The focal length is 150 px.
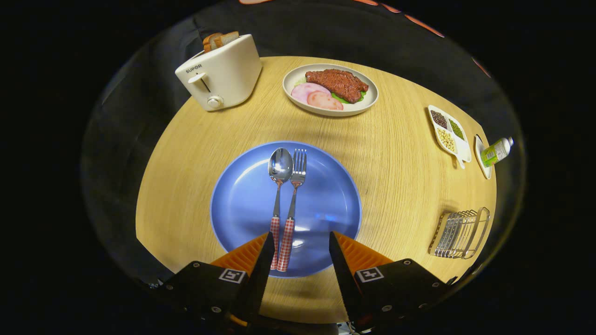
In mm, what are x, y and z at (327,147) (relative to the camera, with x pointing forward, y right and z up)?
(237, 40, 47)

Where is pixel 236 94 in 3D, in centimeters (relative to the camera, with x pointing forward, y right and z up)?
(24.7, -13.1, 18.2)

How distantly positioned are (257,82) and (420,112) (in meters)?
0.42

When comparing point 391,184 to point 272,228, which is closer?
point 272,228

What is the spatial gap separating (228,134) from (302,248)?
0.26 meters

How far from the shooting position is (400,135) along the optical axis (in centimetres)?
24.0

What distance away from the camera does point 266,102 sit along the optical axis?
11.13 inches

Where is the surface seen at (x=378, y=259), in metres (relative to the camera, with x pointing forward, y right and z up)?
(0.083, 0.055, -0.071)

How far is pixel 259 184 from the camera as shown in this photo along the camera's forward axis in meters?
0.21

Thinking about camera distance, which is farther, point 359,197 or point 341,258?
point 359,197

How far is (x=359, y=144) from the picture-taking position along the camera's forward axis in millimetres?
237

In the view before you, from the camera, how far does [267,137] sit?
0.25m

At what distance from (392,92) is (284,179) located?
1.200 ft

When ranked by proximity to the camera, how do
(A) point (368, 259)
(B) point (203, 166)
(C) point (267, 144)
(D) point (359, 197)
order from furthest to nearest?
(B) point (203, 166) → (C) point (267, 144) → (D) point (359, 197) → (A) point (368, 259)

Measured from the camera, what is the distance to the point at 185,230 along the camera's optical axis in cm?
19.9

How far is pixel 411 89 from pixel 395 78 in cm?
6.4

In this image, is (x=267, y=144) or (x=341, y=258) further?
(x=267, y=144)

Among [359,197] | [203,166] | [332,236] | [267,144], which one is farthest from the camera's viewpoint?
[203,166]

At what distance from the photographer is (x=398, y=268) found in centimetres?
6.0

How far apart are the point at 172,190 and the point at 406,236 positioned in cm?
43.8

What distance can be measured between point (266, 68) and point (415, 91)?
1.491 ft

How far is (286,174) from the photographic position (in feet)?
0.69

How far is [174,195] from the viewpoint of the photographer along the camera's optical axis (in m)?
0.22
